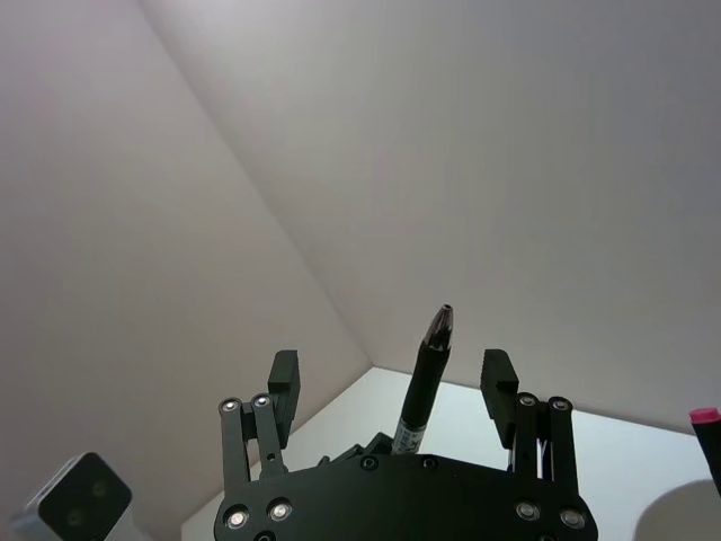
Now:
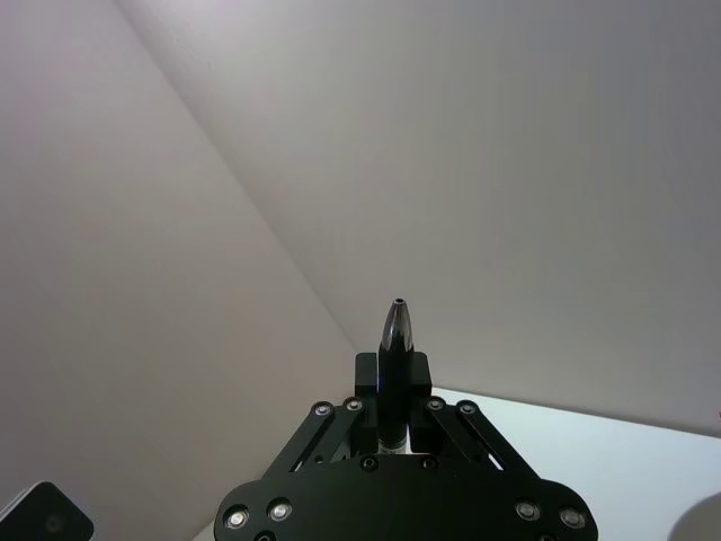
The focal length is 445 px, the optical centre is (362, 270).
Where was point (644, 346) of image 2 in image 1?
[630, 349]
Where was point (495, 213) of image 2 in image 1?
[495, 220]
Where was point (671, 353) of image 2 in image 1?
[654, 356]
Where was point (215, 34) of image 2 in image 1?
[232, 36]
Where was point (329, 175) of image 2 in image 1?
[338, 176]
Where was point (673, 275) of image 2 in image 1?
[656, 285]
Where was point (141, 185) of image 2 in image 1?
[154, 179]
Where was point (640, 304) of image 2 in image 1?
[626, 310]
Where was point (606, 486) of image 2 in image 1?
[590, 477]
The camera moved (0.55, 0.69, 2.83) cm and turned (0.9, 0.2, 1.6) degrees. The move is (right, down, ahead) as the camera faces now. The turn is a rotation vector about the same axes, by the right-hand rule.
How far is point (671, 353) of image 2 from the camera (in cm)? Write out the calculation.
In image 1: (654, 356)
Lens distortion: small
With the camera's turn undone = (654, 356) rotated by (-0.9, -0.2, -1.6) degrees = (655, 355)
Shift in x = 655 − 671 = -16 px
Pixels from centre = 655 − 362 = 293 px
Depth = (focal length × move right − pixels from centre × move ahead) ÷ shift = (445 × 0.55 − 293 × 2.83) ÷ (-16) = (244.75 − 829.19) ÷ (-16) = -584.44 ÷ (-16) = 36.5 cm
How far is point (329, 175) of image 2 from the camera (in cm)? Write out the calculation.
In image 1: (338, 176)
Lens distortion: small
With the camera's turn undone = (338, 176) rotated by (-0.9, -0.2, -1.6) degrees = (334, 184)
Shift in y = 184 − 175 = 9 px, too small to triangulate
Depth by eye ≈ 62.2 cm
